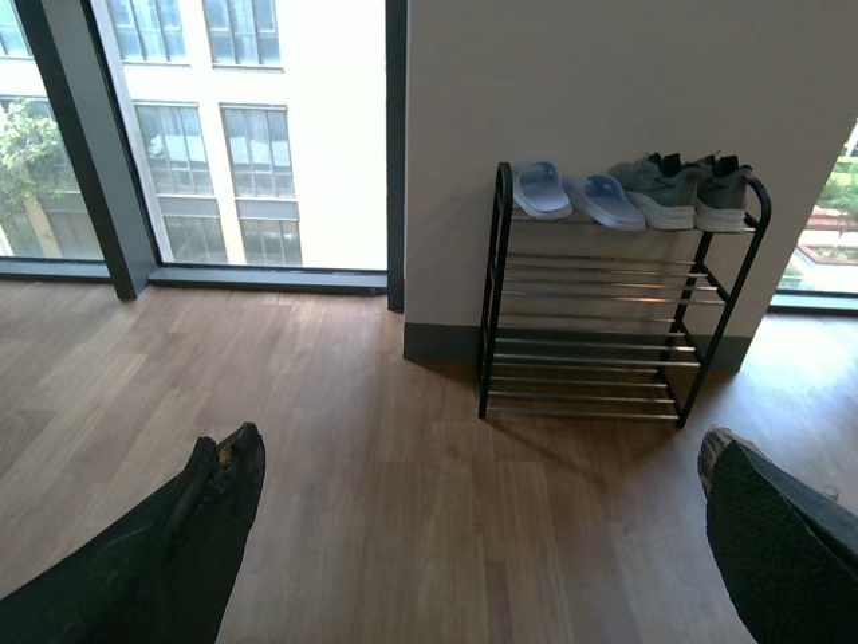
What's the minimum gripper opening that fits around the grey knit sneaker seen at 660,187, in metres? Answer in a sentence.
For the grey knit sneaker seen at 660,187, the width is 0.119m.
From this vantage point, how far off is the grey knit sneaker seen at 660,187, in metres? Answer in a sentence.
The estimated depth of the grey knit sneaker seen at 660,187 from the camera is 0.923m.
